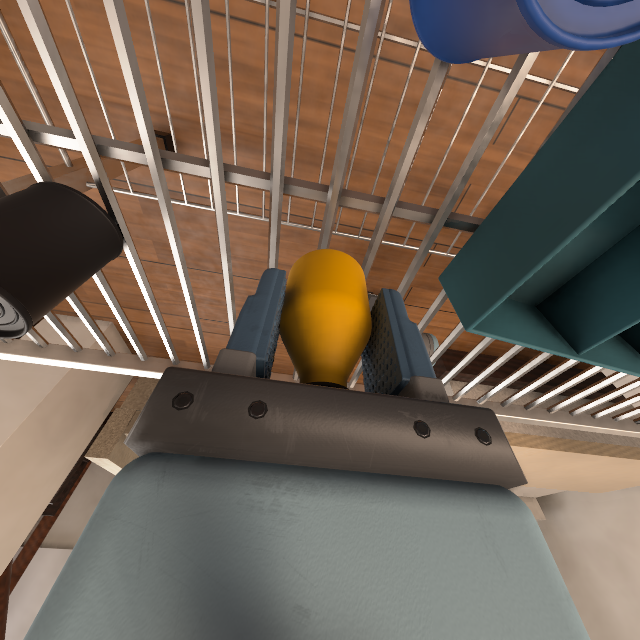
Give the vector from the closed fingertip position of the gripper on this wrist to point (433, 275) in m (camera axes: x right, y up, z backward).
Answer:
(0.546, 0.208, -1.047)

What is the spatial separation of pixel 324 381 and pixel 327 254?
0.071 meters

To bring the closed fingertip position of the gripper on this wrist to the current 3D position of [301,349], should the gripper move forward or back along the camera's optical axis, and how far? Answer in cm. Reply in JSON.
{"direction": "back", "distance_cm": 2.8}

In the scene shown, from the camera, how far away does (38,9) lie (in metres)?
0.101

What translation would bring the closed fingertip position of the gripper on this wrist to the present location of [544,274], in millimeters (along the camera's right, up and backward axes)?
(156, 25, -42)

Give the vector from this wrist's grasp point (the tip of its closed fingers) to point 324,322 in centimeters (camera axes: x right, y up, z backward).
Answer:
(-0.2, -0.8, 2.8)

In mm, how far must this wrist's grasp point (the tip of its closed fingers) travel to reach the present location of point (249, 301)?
48

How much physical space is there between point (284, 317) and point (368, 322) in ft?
0.131

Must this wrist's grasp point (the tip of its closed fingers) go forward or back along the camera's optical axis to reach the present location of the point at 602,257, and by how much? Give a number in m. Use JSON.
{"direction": "forward", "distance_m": 0.028}

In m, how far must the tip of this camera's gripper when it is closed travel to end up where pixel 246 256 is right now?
1.109

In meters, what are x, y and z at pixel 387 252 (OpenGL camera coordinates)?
(0.306, 0.306, -1.101)

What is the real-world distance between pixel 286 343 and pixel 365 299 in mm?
44

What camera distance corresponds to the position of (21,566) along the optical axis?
6.117ft

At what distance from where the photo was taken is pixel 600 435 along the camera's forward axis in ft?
4.404

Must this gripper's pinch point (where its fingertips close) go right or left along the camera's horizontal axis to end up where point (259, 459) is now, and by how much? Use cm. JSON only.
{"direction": "left", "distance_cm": 1.7}

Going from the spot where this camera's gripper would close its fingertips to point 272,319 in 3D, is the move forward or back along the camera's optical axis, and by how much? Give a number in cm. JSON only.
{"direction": "back", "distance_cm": 4.0}

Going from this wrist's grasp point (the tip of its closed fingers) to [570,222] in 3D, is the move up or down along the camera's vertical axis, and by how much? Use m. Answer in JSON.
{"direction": "up", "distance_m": 0.034}

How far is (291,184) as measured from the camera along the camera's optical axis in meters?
0.150

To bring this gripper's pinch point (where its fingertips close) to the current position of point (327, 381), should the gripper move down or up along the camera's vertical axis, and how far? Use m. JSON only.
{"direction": "down", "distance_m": 0.031}

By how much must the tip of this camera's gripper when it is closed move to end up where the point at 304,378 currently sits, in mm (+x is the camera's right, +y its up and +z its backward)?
(-10, -31, 34)
